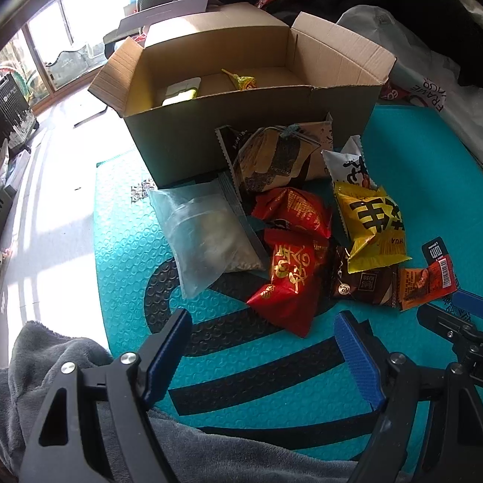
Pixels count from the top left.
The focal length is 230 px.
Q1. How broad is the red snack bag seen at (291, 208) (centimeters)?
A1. 3.0 centimeters

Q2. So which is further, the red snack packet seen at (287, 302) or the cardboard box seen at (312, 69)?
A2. the cardboard box

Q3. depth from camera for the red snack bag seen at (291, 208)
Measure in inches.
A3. 6.3 inches

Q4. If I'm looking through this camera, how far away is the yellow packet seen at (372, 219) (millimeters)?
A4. 148 millimeters

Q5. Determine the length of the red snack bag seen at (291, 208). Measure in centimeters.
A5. 5.8 centimeters

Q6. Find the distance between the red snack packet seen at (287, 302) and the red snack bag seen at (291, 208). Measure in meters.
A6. 0.066 meters

